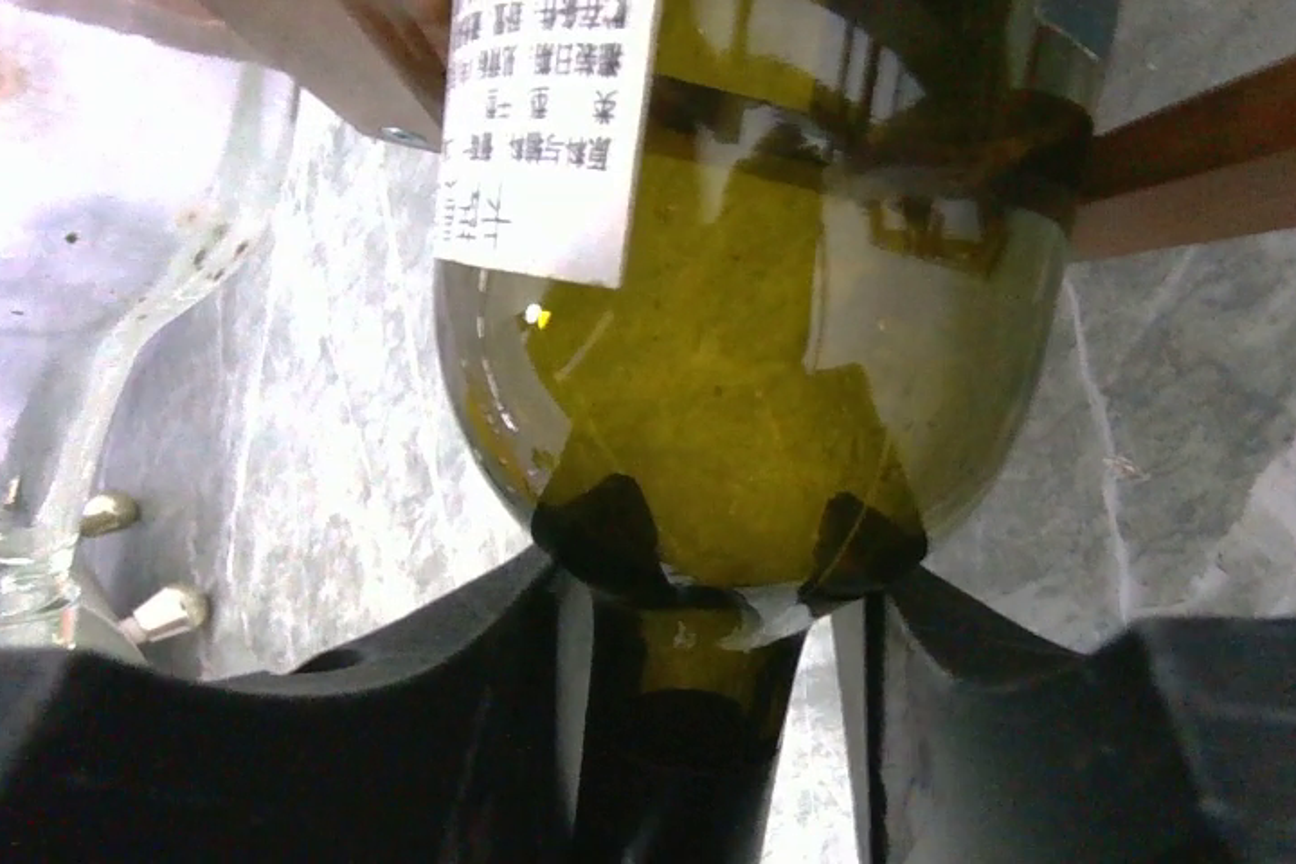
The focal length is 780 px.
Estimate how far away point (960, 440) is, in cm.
8.5
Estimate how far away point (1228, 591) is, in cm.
13.1
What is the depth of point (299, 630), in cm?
32.9
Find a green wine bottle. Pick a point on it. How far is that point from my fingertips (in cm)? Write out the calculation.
Where the fingertips would meet: pixel (727, 526), depth ≈ 14.9 cm
Green wine bottle: pixel (740, 418), depth ≈ 7.7 cm
Forward = object depth − fingertip depth = 7.7 − 14.9 = -7.2 cm
Right of the fingertips ≈ 0.4 cm
Down from the fingertips ≈ -2.0 cm
Straight-line distance = √(forward² + right² + down²) = √((-7.2)² + 0.4² + (-2.0)²) = 7.5 cm
